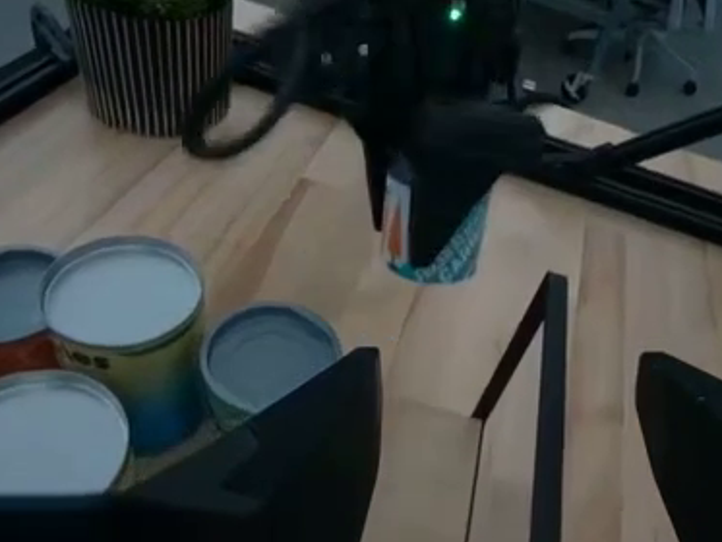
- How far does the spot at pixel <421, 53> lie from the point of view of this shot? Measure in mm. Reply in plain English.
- Somewhere near 306 mm.
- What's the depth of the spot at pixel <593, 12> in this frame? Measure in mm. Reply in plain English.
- It's 2759 mm away.
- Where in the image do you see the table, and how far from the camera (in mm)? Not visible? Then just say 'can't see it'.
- <428, 339>, 492 mm
